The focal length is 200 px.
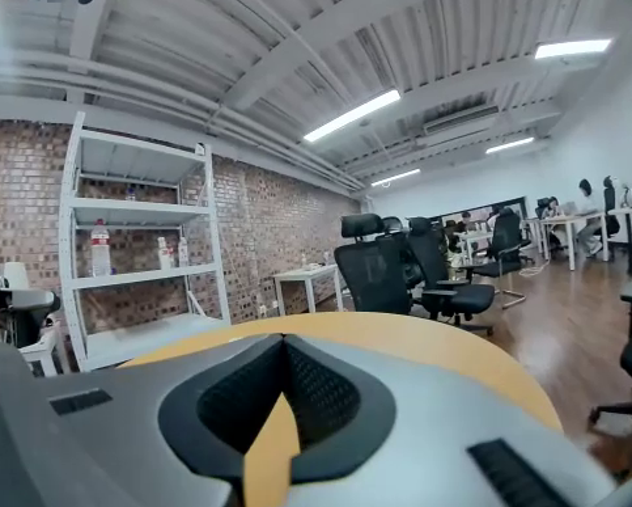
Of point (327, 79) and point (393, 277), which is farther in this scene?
point (327, 79)

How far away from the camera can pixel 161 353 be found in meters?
0.52

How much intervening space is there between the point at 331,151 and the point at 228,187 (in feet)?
7.54

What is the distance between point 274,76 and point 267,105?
765mm

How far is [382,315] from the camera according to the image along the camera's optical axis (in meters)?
0.71

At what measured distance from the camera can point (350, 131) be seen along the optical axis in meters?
2.63

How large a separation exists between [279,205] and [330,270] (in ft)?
3.85

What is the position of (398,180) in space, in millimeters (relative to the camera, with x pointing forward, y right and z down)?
(4332, 1953, -1677)

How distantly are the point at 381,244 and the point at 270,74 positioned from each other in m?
1.72

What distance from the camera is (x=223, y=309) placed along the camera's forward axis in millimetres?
1291

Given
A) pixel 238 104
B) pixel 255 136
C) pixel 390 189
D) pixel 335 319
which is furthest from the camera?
pixel 390 189

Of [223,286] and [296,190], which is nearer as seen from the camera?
[223,286]

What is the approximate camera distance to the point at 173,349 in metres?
0.55

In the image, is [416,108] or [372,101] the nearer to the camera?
[372,101]

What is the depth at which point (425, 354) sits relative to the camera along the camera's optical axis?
409 millimetres

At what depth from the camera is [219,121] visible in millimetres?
1603

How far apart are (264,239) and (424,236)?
179.9cm

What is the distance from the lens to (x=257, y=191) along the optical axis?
95.04 inches

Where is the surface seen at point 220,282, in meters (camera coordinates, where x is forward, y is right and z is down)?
(1.288, -0.664, 0.211)

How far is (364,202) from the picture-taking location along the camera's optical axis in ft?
16.27

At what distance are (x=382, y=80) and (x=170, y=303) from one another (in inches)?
131.00

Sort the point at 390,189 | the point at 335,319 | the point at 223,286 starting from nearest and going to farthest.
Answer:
1. the point at 335,319
2. the point at 223,286
3. the point at 390,189

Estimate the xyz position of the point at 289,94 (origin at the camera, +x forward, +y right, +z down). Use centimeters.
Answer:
(192.6, -26.9, -187.8)
